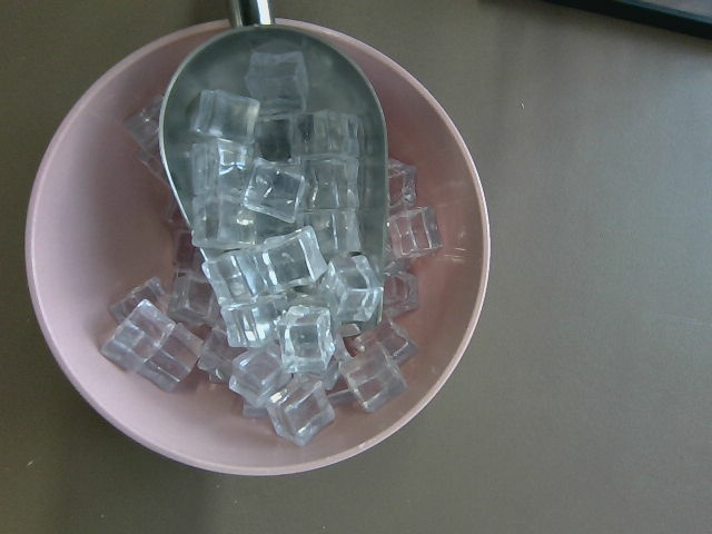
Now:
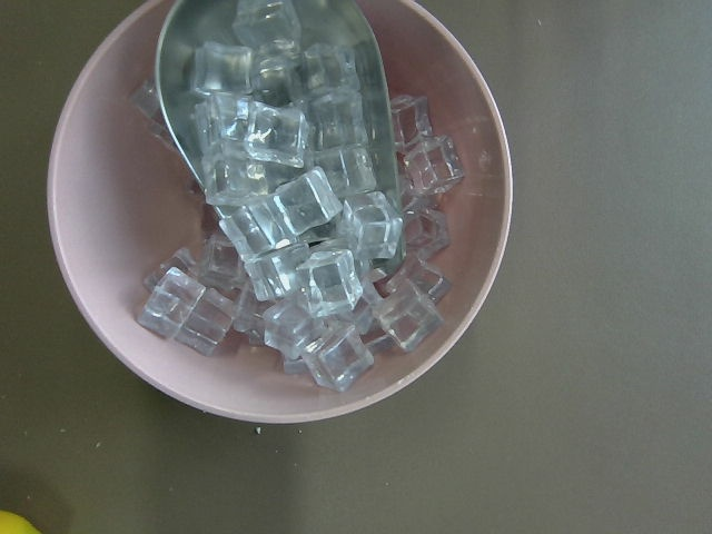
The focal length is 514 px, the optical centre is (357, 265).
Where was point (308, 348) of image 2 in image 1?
[273, 399]
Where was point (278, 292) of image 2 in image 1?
[252, 340]
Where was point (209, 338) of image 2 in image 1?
[171, 375]
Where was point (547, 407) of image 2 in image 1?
[485, 467]
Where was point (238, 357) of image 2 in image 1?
[197, 395]
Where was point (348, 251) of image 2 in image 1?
[327, 311]
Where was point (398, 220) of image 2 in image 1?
[380, 289]
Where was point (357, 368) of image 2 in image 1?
[318, 422]
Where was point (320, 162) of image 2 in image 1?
[311, 221]
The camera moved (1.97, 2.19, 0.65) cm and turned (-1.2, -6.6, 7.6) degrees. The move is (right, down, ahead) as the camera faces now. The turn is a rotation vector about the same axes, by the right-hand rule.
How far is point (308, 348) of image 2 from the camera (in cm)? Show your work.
Same point in image 1: (273, 399)
Lens distortion: small
Without the rotation = (273, 399) rotated by (1.2, 6.6, -7.6) degrees = (350, 392)
Shift in y = 392 - 348 = 44 px
Pixels from centre = 392 - 265 = 127 px
Depth = (focal length * move down - pixels from centre * move ahead) / shift = (514 * 2.19 - 127 * 0.65) / 44 = (1125.66 - 82.55) / 44 = 1043.11 / 44 = 23.7 cm
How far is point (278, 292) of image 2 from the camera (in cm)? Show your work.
Same point in image 1: (252, 340)
Lens distortion: small
Without the rotation = (252, 340) rotated by (1.2, 6.6, -7.6) degrees = (322, 337)
Shift in y = 337 - 292 = 45 px
Pixels from centre = 337 - 265 = 72 px
Depth = (focal length * move down - pixels from centre * move ahead) / shift = (514 * 2.19 - 72 * 0.65) / 45 = (1125.66 - 46.8) / 45 = 1078.86 / 45 = 24.0 cm
